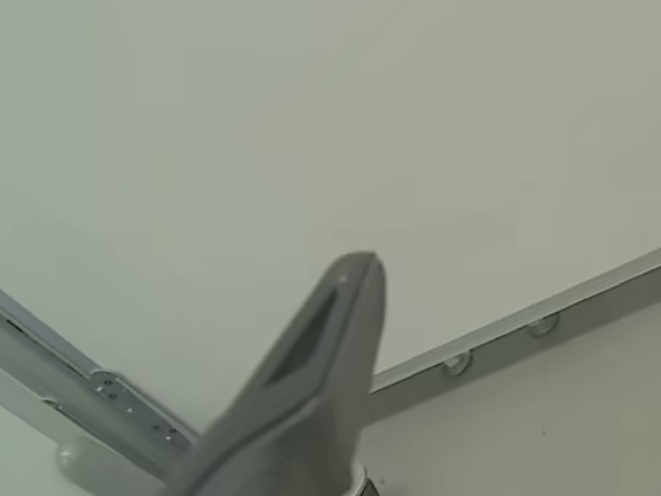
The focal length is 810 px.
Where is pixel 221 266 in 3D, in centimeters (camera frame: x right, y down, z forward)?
(-9.8, 1.7, 80.0)

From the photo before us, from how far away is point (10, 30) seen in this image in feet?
2.221

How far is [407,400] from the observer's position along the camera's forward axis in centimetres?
92.9

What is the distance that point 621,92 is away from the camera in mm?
608

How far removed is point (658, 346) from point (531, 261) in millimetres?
147

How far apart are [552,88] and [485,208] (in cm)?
13.1

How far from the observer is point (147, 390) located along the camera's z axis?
3.045 ft

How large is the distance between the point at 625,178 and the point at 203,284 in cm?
41.4

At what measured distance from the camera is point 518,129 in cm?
64.8

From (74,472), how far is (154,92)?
0.353 metres

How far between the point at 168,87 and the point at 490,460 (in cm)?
44.7

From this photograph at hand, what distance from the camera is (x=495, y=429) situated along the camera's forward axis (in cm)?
79.6

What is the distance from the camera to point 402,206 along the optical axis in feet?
2.354

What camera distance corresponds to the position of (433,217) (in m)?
0.718

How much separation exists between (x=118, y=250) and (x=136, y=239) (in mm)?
24

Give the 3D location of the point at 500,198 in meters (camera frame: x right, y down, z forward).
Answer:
(0.149, -0.043, 0.693)

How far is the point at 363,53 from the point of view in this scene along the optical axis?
63.2 centimetres

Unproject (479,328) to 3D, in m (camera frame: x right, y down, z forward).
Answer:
(0.148, 0.081, 0.794)
